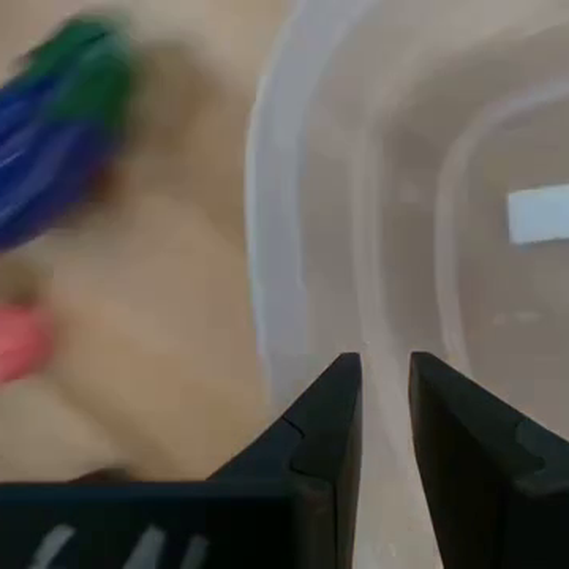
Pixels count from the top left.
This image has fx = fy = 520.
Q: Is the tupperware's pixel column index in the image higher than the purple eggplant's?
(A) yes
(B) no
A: A
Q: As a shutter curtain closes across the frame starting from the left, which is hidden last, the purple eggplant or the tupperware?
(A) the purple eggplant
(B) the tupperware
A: B
